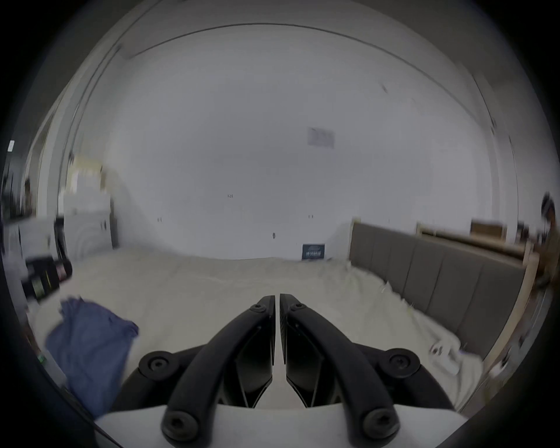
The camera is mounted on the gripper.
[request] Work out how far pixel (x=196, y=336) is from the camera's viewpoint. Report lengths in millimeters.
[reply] about 385 mm
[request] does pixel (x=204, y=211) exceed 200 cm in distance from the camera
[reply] no
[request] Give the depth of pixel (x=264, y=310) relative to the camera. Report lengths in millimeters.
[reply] about 82 mm
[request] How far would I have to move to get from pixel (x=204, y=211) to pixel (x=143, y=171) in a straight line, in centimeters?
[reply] about 74.3 cm
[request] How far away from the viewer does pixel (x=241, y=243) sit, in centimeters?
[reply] about 121.1 cm
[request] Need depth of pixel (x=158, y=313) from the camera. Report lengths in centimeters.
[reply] about 43.7 cm
